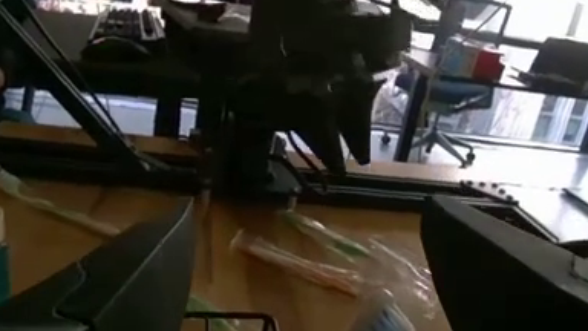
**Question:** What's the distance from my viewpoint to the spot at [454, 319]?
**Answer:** About 95mm.

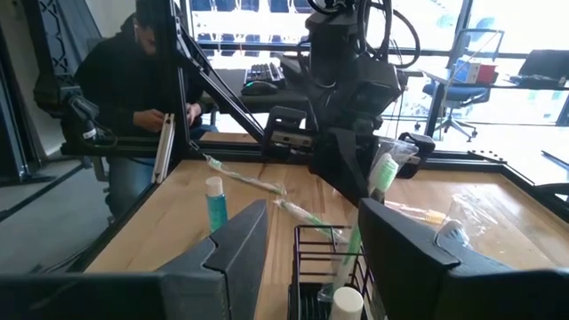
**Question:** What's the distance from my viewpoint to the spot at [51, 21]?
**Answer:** About 566mm.

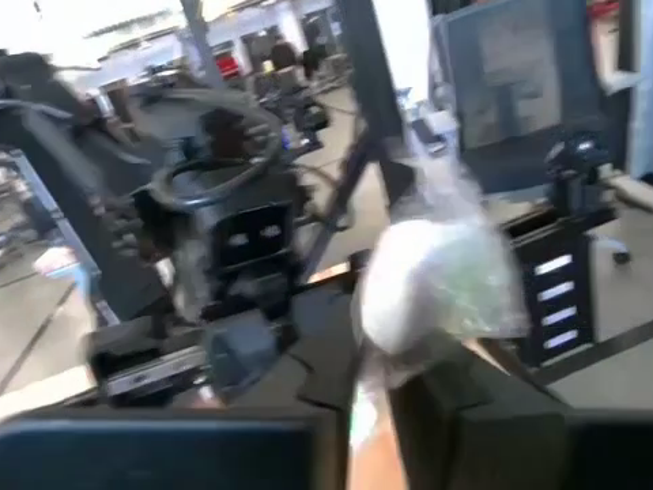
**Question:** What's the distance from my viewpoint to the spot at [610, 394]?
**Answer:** About 1407mm.

